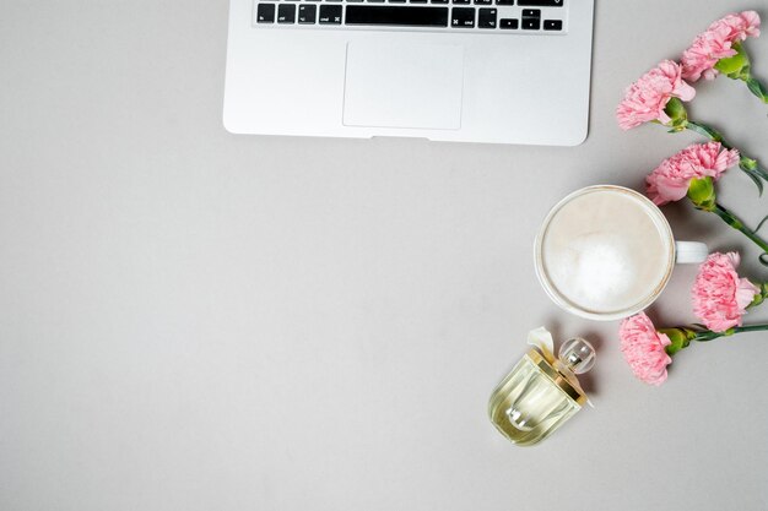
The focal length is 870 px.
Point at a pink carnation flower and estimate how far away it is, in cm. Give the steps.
Pixel: (687, 170)
Opposite edges: (648, 191), (735, 150)
Size in pixels = sqrt((735 - 648)**2 + (191 - 150)**2) = 96 px
True size ~ 7.8 cm
Depth = focal length * true size / size in pixels = 870 * 7.8 / 96 = 70.7 cm
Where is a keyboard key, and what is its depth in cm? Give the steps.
Pixel: (396, 16)
Opposite edges: (346, 14), (447, 17)
Size in pixels = sqrt((447 - 346)**2 + (17 - 14)**2) = 101 px
True size ~ 8.5 cm
Depth = focal length * true size / size in pixels = 870 * 8.5 / 101 = 73.2 cm
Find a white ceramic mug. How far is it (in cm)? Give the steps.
Pixel: (607, 253)
Opposite edges: (535, 257), (706, 246)
Size in pixels = sqrt((706 - 535)**2 + (257 - 246)**2) = 171 px
True size ~ 13.5 cm
Depth = focal length * true size / size in pixels = 870 * 13.5 / 171 = 68.7 cm
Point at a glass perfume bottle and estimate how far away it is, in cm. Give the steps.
Pixel: (541, 390)
Opposite edges: (506, 436), (580, 338)
Size in pixels = sqrt((580 - 506)**2 + (436 - 338)**2) = 123 px
True size ~ 10.2 cm
Depth = focal length * true size / size in pixels = 870 * 10.2 / 123 = 72.1 cm
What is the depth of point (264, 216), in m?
0.759
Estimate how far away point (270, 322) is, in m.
0.755
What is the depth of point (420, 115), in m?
0.736
